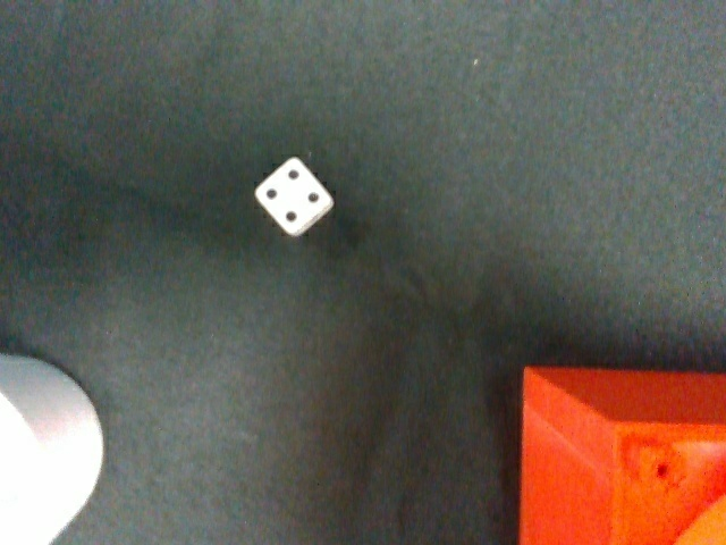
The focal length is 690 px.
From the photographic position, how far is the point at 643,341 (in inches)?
8.06

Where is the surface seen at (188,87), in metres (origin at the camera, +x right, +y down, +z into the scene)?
(-0.053, -0.056, 0.208)

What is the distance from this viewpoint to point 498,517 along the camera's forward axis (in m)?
0.205

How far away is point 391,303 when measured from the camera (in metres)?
0.206

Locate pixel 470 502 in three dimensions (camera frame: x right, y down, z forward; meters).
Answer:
(0.031, 0.068, 0.206)

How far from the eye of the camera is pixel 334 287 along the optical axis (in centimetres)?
20.7

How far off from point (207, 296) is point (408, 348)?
63mm

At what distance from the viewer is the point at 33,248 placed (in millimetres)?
209

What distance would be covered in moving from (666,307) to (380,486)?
0.100 meters

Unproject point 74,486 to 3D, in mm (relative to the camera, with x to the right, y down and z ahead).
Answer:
(-78, 58, 188)

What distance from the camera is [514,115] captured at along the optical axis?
20.6 cm

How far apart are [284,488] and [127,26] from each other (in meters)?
0.146

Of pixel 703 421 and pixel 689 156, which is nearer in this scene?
pixel 703 421

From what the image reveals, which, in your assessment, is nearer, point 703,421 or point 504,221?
point 703,421

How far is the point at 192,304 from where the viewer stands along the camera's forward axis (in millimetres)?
208

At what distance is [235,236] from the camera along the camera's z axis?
20.7 centimetres

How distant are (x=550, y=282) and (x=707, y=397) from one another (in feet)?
0.188

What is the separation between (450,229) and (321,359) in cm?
5.5

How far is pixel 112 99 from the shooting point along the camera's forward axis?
20.8 cm

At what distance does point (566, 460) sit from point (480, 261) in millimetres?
69
